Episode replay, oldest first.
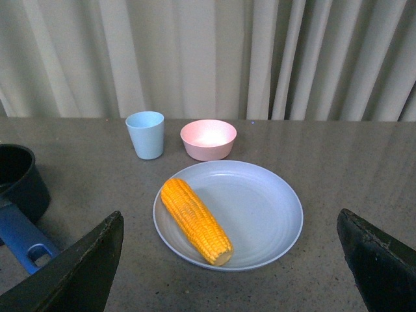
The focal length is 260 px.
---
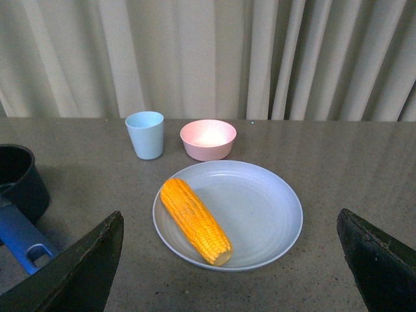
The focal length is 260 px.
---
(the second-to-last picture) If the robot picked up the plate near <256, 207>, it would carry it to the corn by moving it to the left in the frame.
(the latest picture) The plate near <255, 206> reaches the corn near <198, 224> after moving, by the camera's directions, 90 mm left, 8 mm down and 88 mm back.
